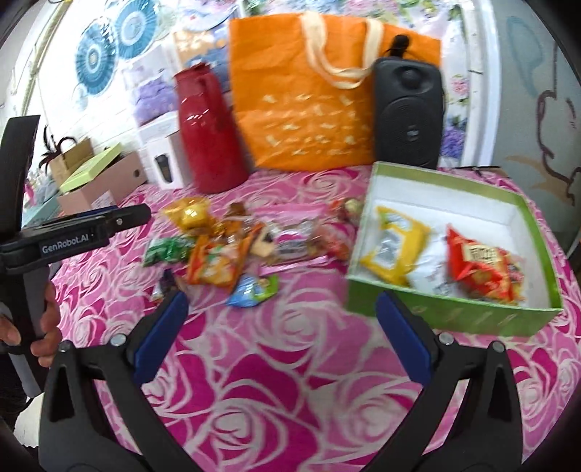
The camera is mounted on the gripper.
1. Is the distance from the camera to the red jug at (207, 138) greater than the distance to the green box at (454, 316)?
Yes.
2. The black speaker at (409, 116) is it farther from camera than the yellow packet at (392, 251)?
Yes.
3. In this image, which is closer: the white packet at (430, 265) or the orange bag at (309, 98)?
The white packet.
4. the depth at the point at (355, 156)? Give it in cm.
42.9 cm.
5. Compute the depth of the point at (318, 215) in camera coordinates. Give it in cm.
25.8 cm.
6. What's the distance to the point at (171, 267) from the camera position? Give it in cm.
31.1 cm.
